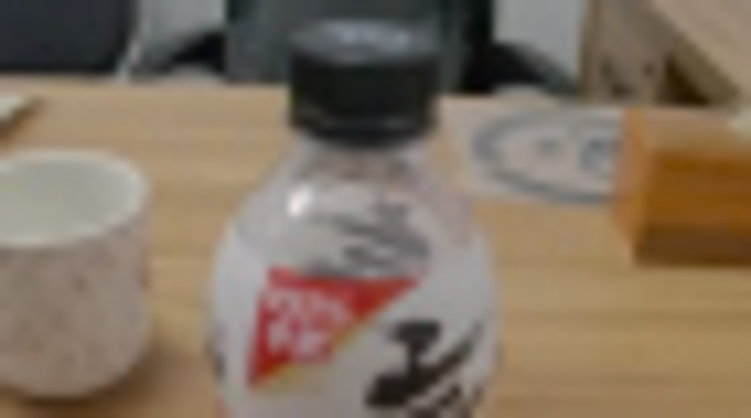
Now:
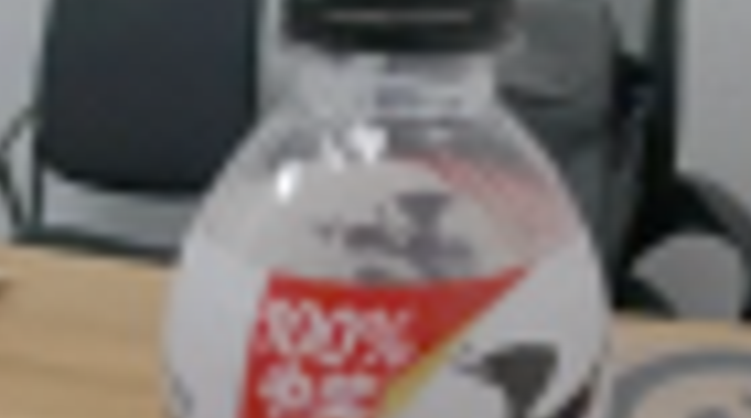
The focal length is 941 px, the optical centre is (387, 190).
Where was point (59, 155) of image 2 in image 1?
out of view
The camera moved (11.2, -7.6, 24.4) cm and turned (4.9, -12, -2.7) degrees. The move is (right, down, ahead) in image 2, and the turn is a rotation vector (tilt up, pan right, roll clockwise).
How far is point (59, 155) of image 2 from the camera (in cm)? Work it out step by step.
Match in image 1: out of view, so can't triangulate
Estimated depth ≈ 145.3 cm
